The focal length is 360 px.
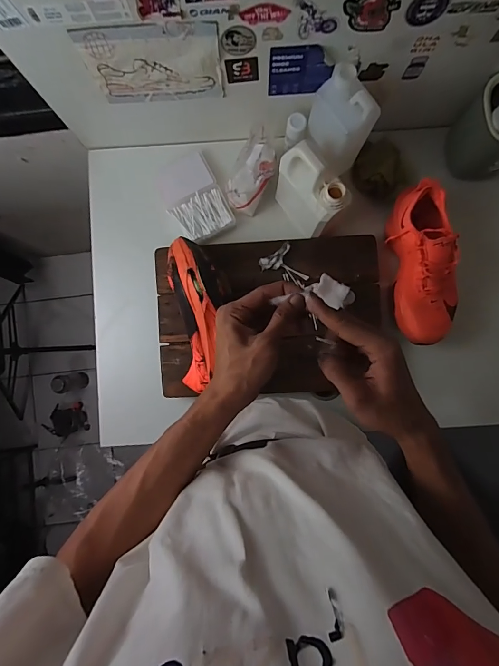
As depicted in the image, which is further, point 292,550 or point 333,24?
point 333,24

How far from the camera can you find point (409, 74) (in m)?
0.579

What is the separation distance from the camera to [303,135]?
64.5cm

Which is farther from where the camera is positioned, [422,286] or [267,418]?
[422,286]

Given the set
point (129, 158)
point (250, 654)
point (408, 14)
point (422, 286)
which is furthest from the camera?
point (129, 158)

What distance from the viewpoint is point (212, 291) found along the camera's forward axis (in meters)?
0.578

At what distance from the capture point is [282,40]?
0.501m

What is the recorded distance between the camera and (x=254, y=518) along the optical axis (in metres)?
0.288

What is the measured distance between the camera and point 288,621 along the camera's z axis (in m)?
0.208

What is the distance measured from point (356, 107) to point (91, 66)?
38.8cm

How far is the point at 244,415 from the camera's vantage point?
497 mm

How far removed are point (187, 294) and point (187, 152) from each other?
1.075 feet

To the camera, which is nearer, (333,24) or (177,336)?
(333,24)

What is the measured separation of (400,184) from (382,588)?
68.6cm

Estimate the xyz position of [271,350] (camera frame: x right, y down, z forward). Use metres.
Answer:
(0.021, 0.017, 0.345)

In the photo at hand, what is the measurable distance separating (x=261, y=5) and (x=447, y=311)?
1.775ft

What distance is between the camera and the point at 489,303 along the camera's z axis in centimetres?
71.7

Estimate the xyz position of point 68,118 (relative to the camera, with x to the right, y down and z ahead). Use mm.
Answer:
(-324, -383, 646)

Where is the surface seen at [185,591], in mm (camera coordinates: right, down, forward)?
(-39, 158, 222)

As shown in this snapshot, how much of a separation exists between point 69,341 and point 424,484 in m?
1.504

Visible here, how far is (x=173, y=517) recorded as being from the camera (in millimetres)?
319

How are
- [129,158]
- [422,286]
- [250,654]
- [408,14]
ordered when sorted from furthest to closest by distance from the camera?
1. [129,158]
2. [422,286]
3. [408,14]
4. [250,654]

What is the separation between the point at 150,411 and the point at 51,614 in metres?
0.534
